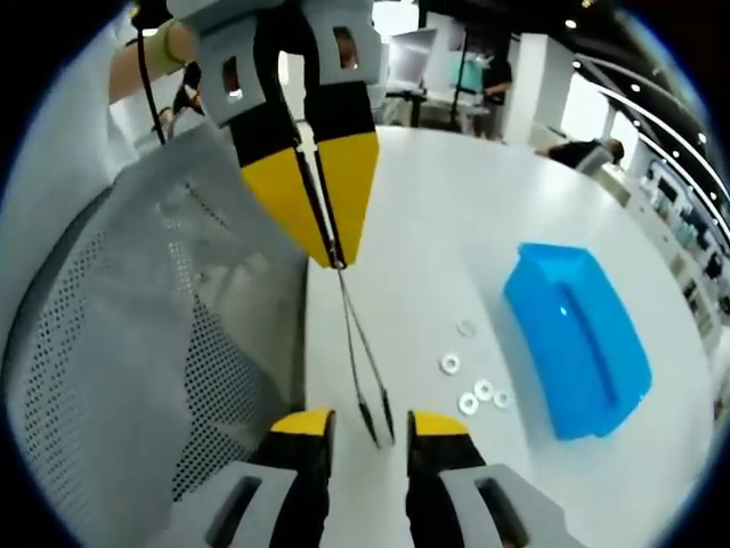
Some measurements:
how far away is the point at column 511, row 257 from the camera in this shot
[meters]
0.243 m

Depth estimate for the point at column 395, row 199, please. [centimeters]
30.2 cm

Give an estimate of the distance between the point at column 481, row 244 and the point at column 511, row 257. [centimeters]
3.9 cm

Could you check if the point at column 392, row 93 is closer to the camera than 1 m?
yes

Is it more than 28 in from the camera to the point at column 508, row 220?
no

